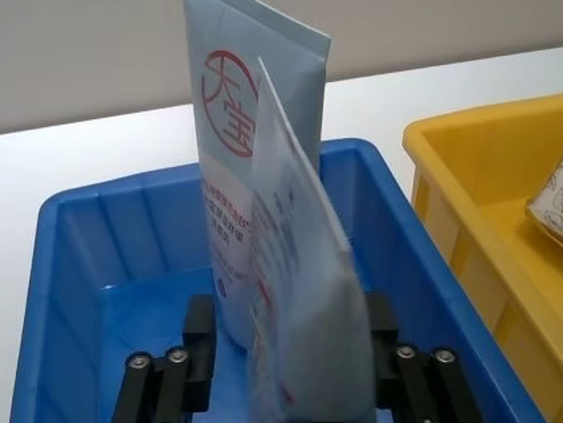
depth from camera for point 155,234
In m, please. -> 0.304
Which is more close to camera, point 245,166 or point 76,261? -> point 245,166
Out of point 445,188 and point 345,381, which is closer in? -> point 345,381
